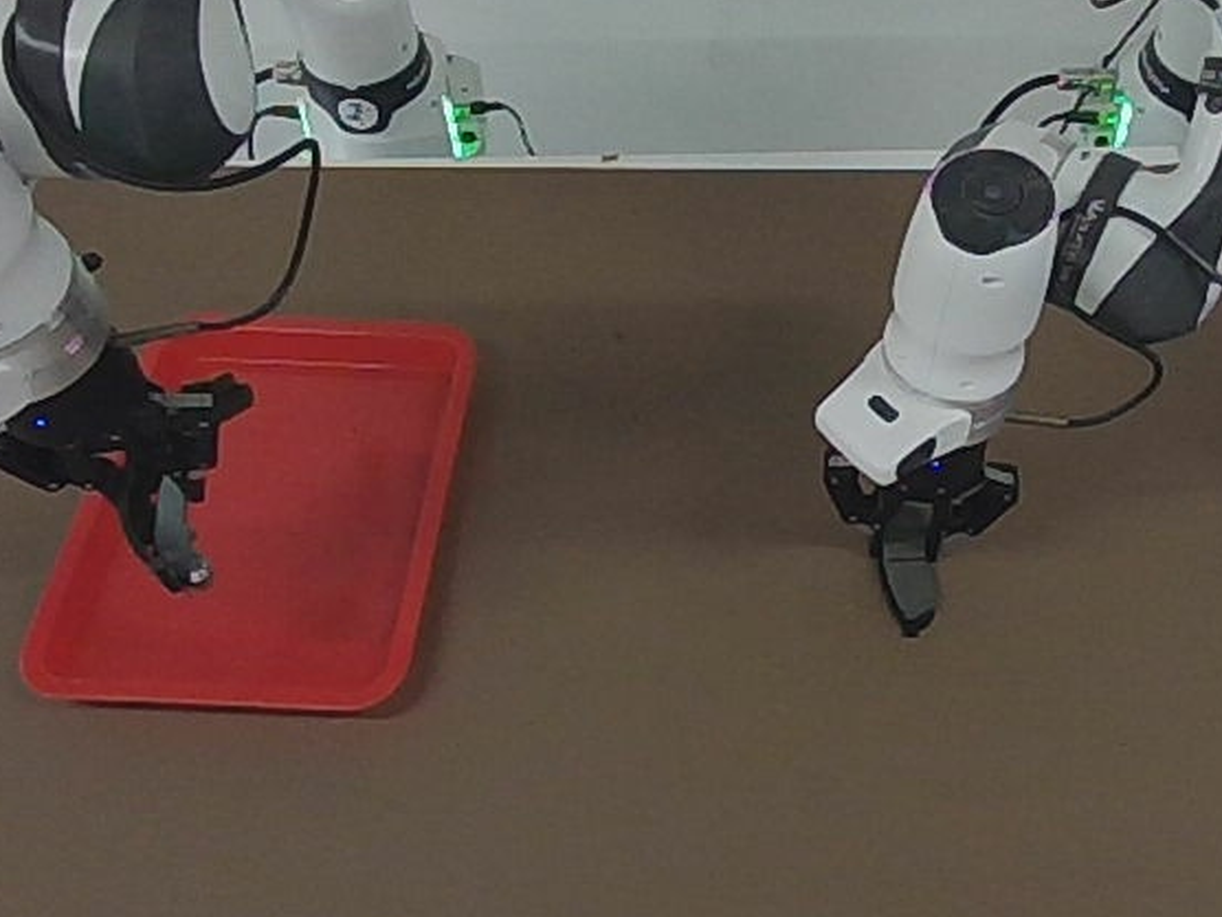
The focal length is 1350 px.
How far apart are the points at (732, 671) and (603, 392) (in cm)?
27.1
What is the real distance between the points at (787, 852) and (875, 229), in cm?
56.5
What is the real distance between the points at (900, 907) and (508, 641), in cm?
32.9
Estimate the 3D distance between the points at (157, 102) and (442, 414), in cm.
45.7
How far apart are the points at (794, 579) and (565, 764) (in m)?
0.21
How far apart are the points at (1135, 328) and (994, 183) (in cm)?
13.4
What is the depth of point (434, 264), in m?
1.17
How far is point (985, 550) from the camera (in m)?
1.01
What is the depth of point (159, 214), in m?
1.20
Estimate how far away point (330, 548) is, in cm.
100.1
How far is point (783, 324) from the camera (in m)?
1.14
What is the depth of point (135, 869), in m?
0.86
